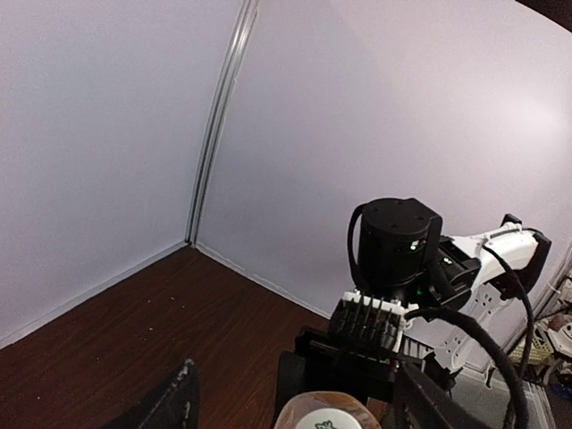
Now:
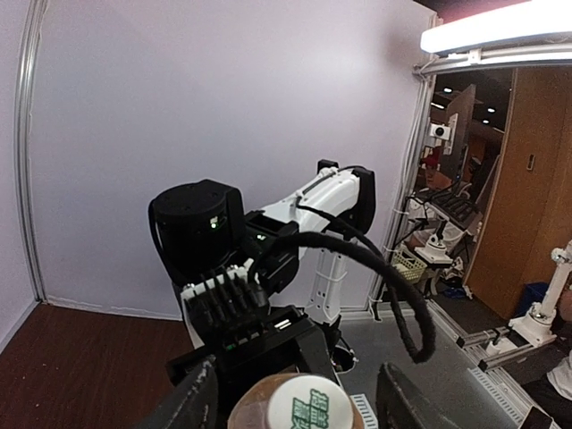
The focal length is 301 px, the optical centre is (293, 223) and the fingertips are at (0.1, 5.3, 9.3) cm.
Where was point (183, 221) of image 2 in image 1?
[387, 236]
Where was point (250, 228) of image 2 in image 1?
[439, 249]
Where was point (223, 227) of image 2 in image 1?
[420, 250]
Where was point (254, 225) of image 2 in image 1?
[443, 248]
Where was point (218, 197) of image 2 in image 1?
[423, 221]
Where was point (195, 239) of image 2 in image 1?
[391, 253]
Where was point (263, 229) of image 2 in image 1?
[450, 254]
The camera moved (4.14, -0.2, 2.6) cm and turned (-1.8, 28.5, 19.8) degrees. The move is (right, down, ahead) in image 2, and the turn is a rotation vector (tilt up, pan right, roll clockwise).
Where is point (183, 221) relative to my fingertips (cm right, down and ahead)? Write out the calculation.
Match in image 1: (387, 236)
Lens distortion: too large to triangulate
Estimated depth: about 19.3 cm
Right of the camera: about -7.4 cm
Down from the camera: about -0.2 cm
From the fingertips = (right, down, depth) - fingertips = (-7.4, -0.2, 19.3) - (0.1, 5.3, 9.3) = (-7.5, -5.5, 10.0) cm
Between the fingers? no
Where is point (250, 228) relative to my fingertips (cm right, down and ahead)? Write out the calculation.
Match in image 1: (439, 249)
Lens distortion: too large to triangulate
Estimated depth: about 32.0 cm
Right of the camera = (x - centre x) * depth / focal length = (250 - 293) * 32.0 / 301 = -4.6 cm
Down from the camera = (y - centre y) * depth / focal length = (228 - 223) * 32.0 / 301 = 0.5 cm
From the fingertips = (right, down, depth) - fingertips = (-4.6, 0.5, 32.0) - (0.1, 5.3, 9.3) = (-4.7, -4.8, 22.7) cm
Between the fingers? no
